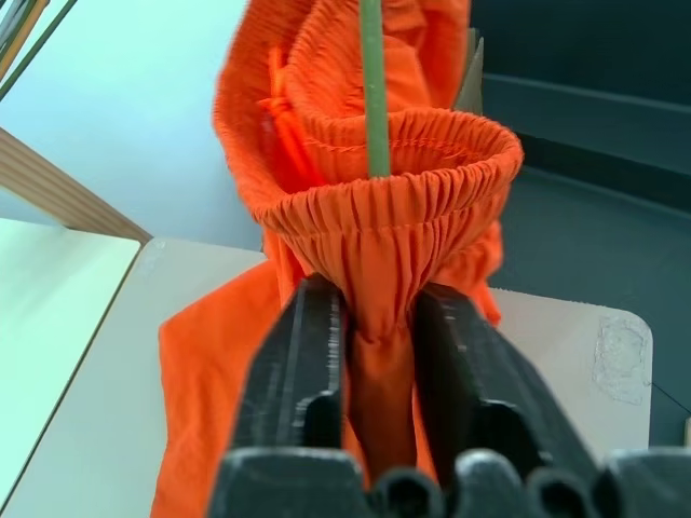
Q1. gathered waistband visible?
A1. Yes.

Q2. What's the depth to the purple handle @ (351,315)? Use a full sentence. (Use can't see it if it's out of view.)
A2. can't see it

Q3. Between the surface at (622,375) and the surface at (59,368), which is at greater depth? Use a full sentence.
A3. Given the surface at (622,375) and the surface at (59,368), the farther one from the lens is the surface at (59,368).

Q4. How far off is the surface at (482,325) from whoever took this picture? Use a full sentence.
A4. In this image, the depth of the surface at (482,325) is roughly 7cm.

